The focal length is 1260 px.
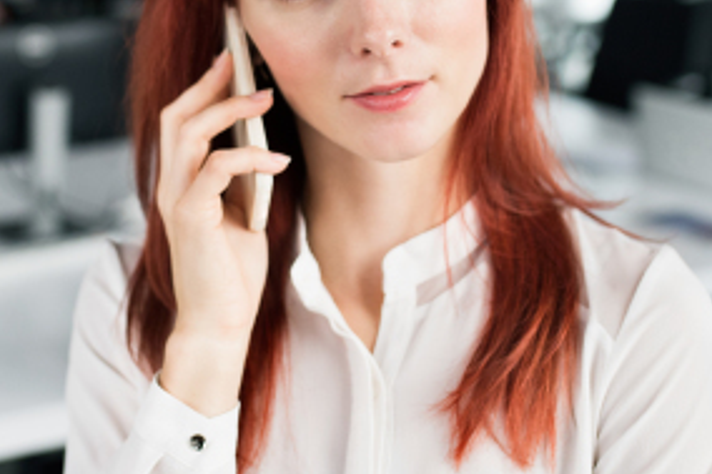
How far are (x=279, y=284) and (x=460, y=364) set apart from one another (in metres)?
0.22

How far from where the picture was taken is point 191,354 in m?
1.23

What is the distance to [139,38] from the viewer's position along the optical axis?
140 centimetres

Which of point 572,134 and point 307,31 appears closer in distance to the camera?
point 307,31

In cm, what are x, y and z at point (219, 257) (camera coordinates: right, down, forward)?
(-13, 2, 124)

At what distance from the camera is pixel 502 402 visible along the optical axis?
130cm

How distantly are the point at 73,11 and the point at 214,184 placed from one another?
4.39 m

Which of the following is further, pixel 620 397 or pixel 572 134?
pixel 572 134

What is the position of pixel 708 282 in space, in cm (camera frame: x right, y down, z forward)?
(73, 9, 270)

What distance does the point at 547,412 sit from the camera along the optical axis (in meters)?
1.30

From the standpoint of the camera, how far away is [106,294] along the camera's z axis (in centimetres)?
139

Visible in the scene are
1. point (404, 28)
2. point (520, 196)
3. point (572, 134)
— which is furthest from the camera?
point (572, 134)

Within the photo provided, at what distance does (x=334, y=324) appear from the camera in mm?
1323

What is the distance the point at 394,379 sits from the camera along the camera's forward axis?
136 cm

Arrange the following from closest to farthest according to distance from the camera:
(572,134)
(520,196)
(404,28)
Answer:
(404,28) < (520,196) < (572,134)

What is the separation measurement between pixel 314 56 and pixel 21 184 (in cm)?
197

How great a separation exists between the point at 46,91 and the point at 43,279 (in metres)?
0.60

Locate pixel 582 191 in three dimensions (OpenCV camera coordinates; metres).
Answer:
(0.28, -0.06, 1.60)

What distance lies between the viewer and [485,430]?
1.31m

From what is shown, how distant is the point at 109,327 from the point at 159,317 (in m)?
0.06

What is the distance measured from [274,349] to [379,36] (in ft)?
1.26

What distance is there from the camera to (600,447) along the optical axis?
1.31 m
